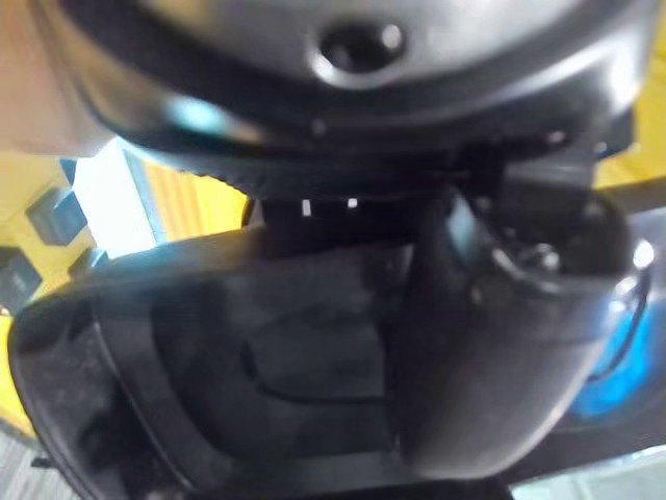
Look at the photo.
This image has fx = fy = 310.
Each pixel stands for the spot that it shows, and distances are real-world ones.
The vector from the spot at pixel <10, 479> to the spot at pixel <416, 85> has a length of 165.2 centimeters.
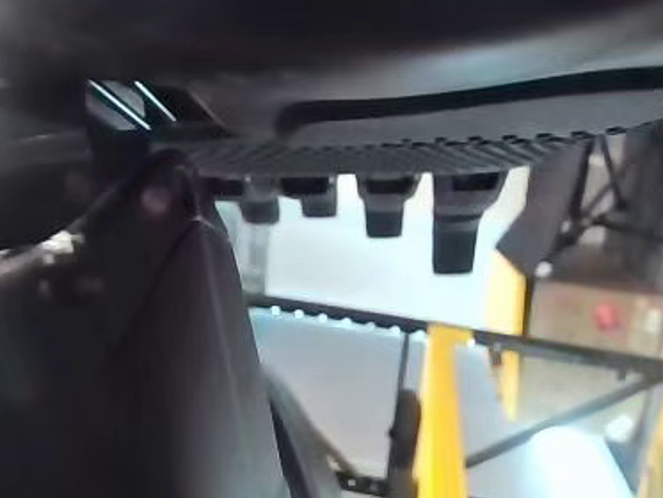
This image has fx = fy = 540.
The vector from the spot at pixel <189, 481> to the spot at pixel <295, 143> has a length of 4.6 centimeters.
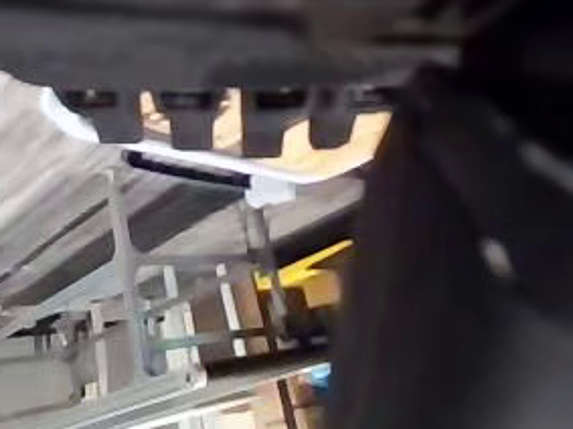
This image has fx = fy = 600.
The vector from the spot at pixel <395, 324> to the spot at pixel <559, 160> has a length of 2.0 centimeters.
